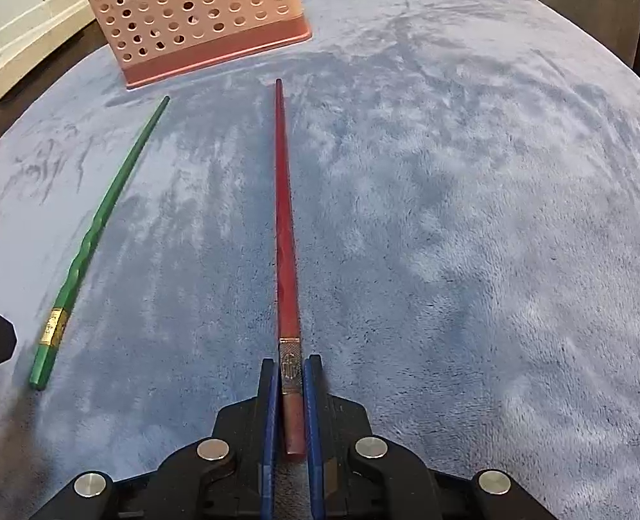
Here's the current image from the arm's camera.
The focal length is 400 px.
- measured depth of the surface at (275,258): 0.16 m.
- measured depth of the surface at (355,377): 0.12 m.
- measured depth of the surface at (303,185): 0.18 m.
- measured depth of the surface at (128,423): 0.12 m.
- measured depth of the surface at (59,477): 0.11 m.
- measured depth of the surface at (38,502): 0.10 m.
